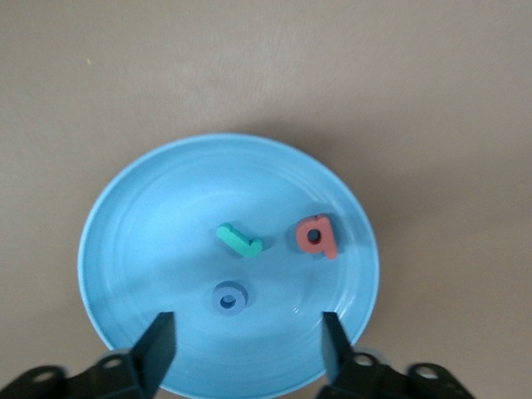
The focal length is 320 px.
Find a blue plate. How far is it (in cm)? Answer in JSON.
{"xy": [150, 241], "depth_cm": 22.2}
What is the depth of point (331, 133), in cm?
21.3
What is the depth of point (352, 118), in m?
0.211
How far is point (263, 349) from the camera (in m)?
0.245
